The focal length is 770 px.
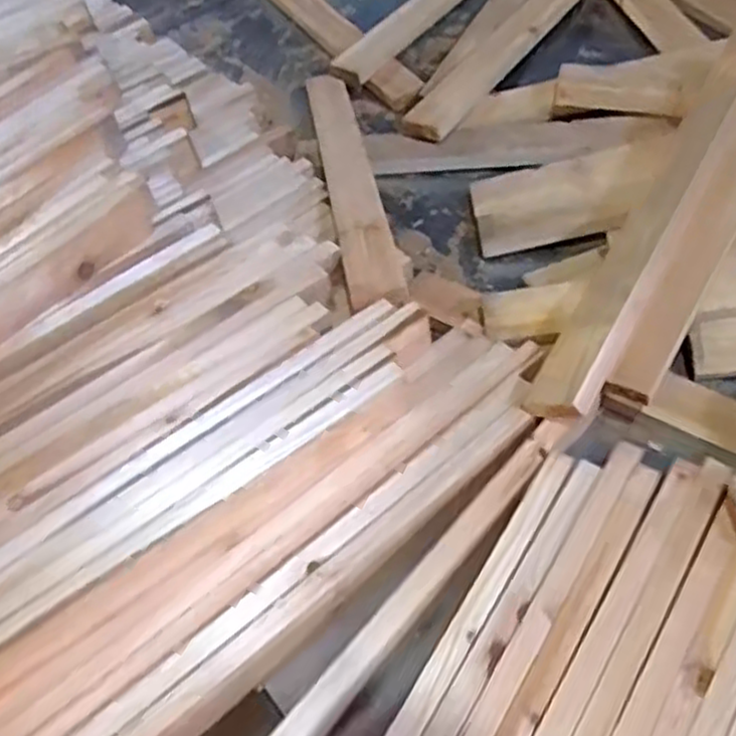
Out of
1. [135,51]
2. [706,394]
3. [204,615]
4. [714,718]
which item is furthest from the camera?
[135,51]

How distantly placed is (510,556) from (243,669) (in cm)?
20.6

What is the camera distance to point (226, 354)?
0.65m

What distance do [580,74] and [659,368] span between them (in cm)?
41.5

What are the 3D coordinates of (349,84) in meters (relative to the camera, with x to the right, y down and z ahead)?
(-0.025, -0.379, 1.033)

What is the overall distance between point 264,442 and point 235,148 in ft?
1.51

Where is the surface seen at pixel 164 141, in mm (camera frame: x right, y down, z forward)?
(-226, -252, 857)

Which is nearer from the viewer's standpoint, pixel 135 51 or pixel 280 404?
pixel 280 404

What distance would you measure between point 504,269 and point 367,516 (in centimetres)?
33.8

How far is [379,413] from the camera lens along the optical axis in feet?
2.10

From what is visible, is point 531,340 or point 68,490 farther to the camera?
point 531,340

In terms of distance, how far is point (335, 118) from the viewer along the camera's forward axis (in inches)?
36.92

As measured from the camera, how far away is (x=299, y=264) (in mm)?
695

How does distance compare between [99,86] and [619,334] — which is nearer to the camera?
[619,334]

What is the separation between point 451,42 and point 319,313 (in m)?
0.61

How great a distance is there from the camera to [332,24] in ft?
3.82

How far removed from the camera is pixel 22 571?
0.55 meters

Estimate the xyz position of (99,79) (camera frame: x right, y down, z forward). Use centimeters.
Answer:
(-30.3, -32.5, 87.0)

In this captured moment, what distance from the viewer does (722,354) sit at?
67.5 centimetres

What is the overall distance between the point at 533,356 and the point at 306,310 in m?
0.20

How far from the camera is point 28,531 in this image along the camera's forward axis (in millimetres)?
570

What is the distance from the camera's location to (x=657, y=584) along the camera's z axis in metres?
0.53

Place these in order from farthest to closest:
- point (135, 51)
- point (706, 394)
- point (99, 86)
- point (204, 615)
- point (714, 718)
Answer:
point (135, 51) > point (99, 86) > point (706, 394) > point (204, 615) > point (714, 718)
